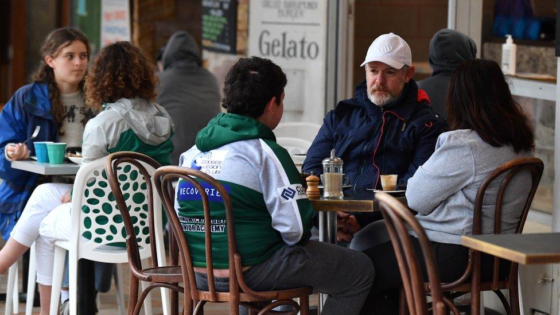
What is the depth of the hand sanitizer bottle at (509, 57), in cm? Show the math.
Edge pixels: (509, 34), (508, 75)
True size ≈ 23.3 cm
Size in pixels = √((509 - 508)² + (75 - 34)²) = 41 px
Focal length ≈ 1800 px
Distance = focal length × true size / size in pixels = 1800 × 23.3 / 41 = 1022.9 cm
